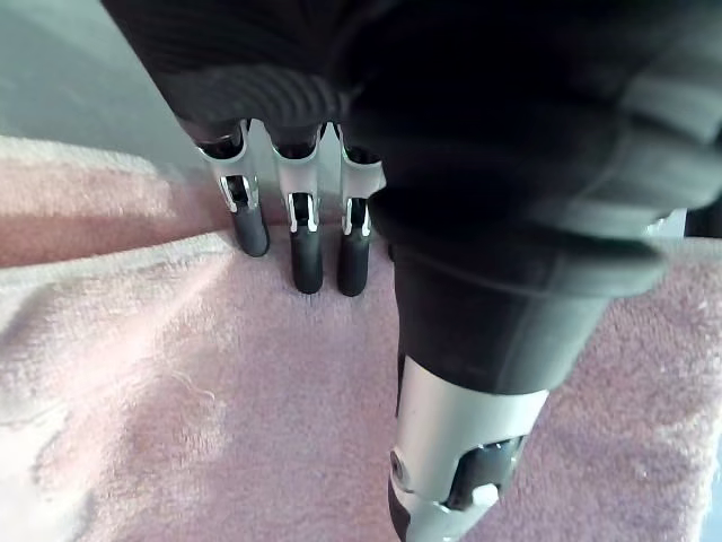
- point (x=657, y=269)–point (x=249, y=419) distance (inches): 5.7
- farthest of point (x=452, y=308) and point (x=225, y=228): point (x=225, y=228)
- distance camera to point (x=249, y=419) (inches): 5.7
